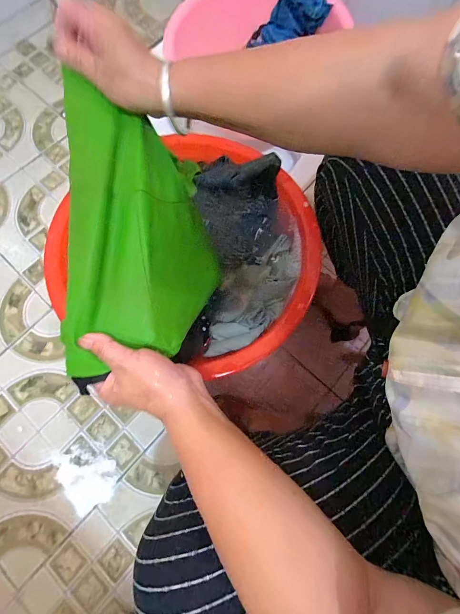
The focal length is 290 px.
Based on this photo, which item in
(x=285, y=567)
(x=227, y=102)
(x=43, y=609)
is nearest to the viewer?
(x=285, y=567)

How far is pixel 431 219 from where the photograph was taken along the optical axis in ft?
1.186

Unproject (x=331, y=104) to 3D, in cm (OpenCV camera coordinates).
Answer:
(8.3, -16.6, 23.9)

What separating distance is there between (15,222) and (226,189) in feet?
1.443

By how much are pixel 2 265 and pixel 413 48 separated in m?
0.675

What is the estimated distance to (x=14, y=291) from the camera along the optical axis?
1.782ft

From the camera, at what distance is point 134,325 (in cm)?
29.0

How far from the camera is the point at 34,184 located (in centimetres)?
61.5

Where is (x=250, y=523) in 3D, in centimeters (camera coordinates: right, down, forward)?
(1.5, 15.6, 21.0)

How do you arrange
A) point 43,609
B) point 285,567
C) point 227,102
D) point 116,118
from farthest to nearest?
1. point 43,609
2. point 116,118
3. point 227,102
4. point 285,567

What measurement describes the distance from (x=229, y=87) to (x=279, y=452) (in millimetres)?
354

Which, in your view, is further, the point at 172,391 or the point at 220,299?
the point at 220,299

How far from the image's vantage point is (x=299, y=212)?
0.493 m

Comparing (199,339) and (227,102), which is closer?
(227,102)

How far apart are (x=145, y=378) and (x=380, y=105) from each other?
0.290m

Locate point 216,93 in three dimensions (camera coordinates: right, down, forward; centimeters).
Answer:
(-1.2, -18.5, 25.2)

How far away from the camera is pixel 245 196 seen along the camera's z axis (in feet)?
1.647

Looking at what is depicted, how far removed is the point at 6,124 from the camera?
0.658 m

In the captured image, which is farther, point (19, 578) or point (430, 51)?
point (19, 578)

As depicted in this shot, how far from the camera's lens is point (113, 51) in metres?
0.259

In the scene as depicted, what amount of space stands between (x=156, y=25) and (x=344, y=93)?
2.818 ft

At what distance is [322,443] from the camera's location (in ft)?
1.039

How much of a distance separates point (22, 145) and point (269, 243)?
1.992 feet
